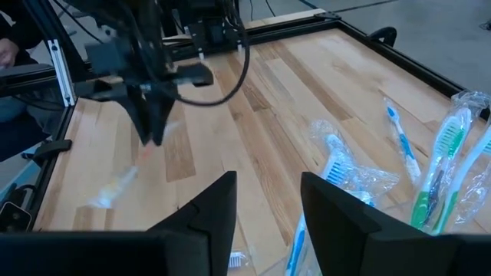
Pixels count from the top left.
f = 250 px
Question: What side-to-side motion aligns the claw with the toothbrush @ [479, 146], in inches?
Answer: Right by 6.5 in.

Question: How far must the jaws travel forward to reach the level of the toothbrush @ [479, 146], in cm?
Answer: About 7.6 cm.

